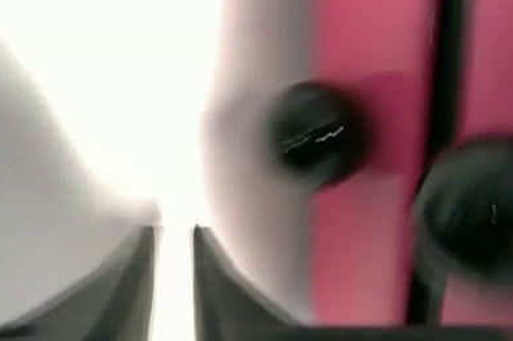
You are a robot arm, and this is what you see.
Operator: The round black knob at [317, 128]: how wide?
A. 0.5 in
B. 1.0 in
Robot: B. 1.0 in
Operator: What's the z-distance of the round black knob at [317, 128] from the camera?
A. 5.1 in
B. 2.9 in
C. 8.9 in
D. 15.8 in
Robot: A. 5.1 in
